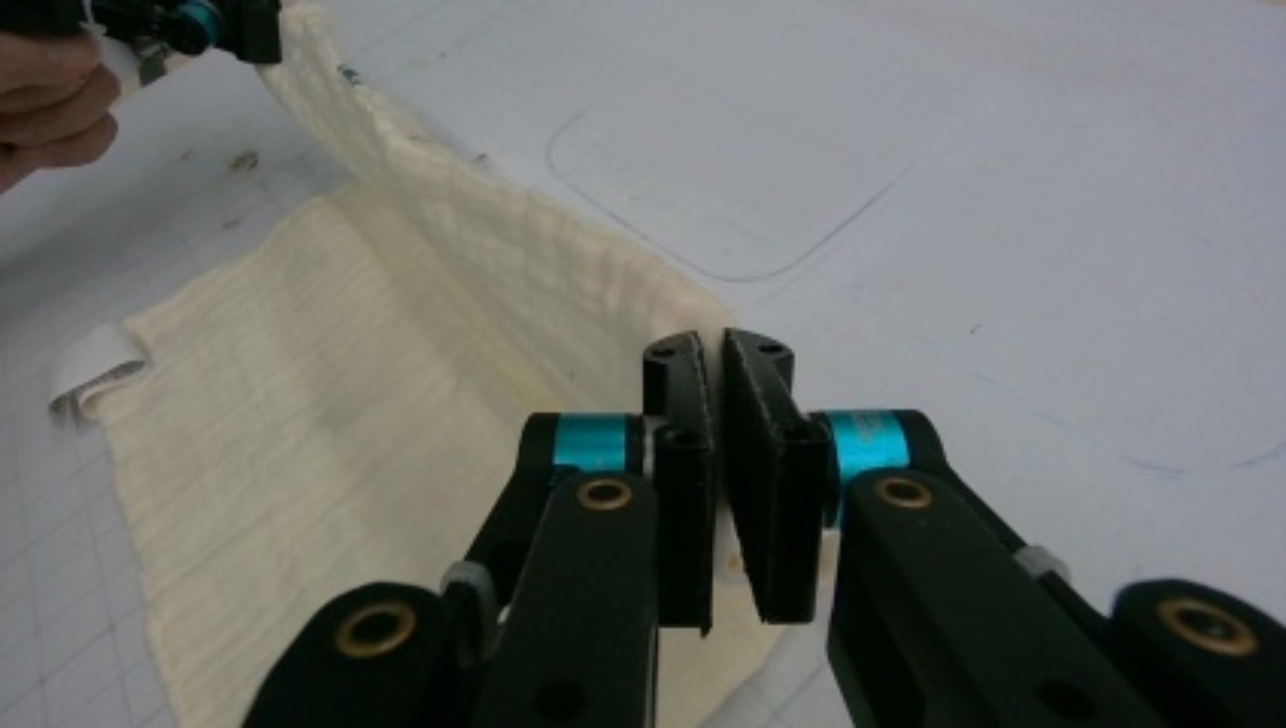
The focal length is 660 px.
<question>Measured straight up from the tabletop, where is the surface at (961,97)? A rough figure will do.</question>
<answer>0 cm</answer>
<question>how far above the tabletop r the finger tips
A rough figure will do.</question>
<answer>8 cm</answer>
